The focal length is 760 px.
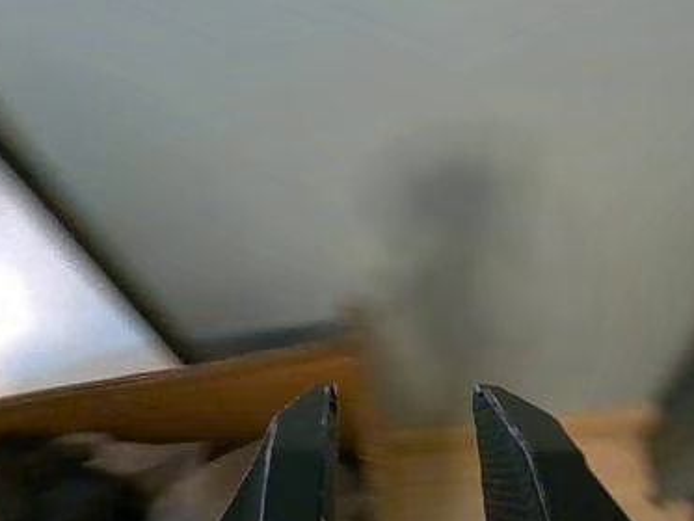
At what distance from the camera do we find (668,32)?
327mm

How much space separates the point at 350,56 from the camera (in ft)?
1.10

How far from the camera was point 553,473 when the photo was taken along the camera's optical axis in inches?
3.33

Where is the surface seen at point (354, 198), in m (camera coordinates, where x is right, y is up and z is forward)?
(0.004, 0.034, 0.425)

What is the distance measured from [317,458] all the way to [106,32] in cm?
27.9

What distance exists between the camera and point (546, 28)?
0.32 meters

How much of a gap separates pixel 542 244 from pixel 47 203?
0.951ft

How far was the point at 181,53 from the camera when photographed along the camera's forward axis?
33.2 centimetres

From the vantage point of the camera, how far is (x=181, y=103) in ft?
1.18

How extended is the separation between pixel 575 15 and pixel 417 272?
0.21 metres

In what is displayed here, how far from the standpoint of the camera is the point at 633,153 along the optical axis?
15.54 inches

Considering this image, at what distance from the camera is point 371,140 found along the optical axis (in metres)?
0.38

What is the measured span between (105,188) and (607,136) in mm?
264

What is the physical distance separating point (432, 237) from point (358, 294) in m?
0.08

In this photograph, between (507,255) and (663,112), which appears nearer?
(663,112)

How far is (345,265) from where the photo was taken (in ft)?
1.60

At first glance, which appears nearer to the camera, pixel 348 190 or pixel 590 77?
pixel 590 77

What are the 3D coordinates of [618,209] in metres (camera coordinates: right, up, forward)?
(0.155, 0.029, 0.437)

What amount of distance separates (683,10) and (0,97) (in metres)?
0.30

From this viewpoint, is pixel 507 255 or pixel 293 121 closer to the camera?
pixel 293 121

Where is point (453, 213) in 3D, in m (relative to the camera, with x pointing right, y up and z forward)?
(0.060, 0.026, 0.436)
